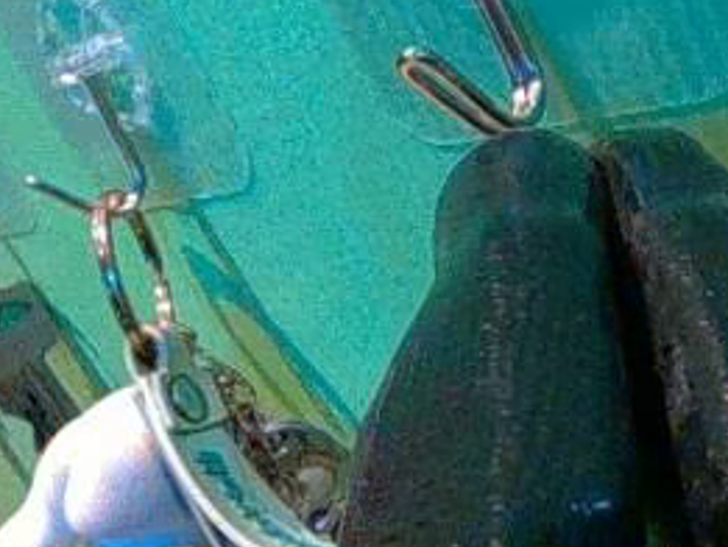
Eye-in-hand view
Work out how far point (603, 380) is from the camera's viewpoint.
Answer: Point (603, 380) is at a depth of 0.069 meters.
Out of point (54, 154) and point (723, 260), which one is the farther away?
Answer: Seen from the camera, of point (54, 154) and point (723, 260) the further one is point (54, 154).
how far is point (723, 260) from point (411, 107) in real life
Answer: The segment joining point (411, 107) and point (723, 260) has a length of 0.058 meters.
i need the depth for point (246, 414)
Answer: Point (246, 414) is at a depth of 0.186 meters.
